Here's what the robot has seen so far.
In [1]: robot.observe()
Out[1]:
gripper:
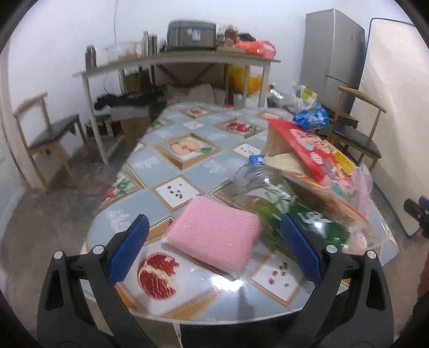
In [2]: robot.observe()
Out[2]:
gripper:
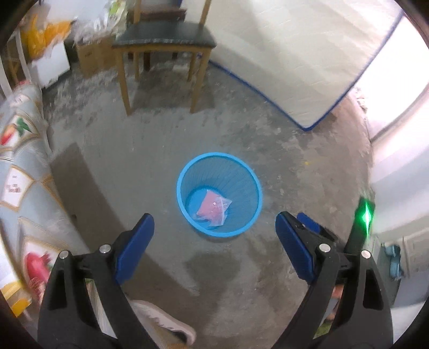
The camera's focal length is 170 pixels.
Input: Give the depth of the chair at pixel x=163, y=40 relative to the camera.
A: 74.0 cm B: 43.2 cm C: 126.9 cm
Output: B
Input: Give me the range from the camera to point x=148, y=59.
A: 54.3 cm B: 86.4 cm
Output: B
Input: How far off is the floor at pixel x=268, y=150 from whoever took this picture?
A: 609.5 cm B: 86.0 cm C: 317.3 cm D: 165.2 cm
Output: B
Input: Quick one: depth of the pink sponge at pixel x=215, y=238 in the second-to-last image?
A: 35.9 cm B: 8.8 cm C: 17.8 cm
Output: C
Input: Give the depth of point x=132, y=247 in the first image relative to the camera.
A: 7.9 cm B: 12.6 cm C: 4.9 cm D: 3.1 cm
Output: A
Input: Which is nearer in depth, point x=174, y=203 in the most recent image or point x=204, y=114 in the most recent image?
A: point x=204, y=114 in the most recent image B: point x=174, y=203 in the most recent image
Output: B
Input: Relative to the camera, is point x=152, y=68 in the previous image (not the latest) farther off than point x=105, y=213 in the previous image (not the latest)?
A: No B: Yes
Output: B
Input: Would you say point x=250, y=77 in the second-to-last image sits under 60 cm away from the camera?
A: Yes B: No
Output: B
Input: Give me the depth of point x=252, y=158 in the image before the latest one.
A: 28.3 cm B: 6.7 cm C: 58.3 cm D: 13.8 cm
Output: A
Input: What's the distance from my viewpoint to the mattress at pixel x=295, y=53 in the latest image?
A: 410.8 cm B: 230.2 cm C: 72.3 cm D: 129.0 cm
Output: C
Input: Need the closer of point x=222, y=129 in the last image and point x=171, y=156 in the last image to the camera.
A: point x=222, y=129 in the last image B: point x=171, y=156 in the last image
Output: B
